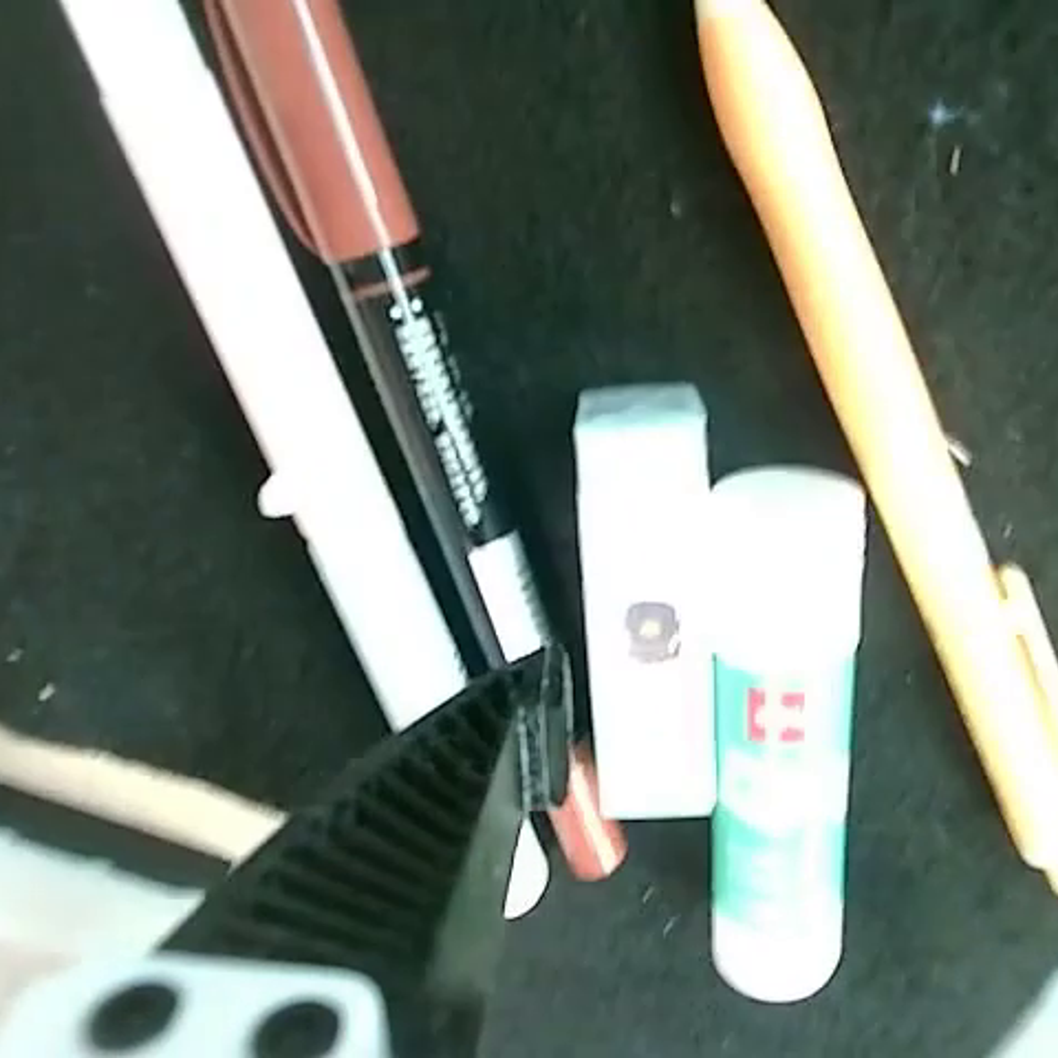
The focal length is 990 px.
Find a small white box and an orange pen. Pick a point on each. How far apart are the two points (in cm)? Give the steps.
Small white box: at (646, 598), depth ~ 13.0 cm
Orange pen: at (884, 422), depth ~ 12.9 cm
Difference in the image plane ~ 3.9 cm
Depth difference = 13.0 - 12.9 = 0.1 cm
Straight-line distance = sqrt(difference in the image plane**2 + depth difference**2) = sqrt(3.9**2 + 0.1**2) = 3.9 cm
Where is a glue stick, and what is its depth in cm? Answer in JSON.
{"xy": [785, 728], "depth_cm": 13.4}
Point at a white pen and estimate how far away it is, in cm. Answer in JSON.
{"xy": [258, 375], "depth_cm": 12.8}
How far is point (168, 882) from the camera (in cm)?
17.2
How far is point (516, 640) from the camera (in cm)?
14.2
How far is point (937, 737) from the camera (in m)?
0.16
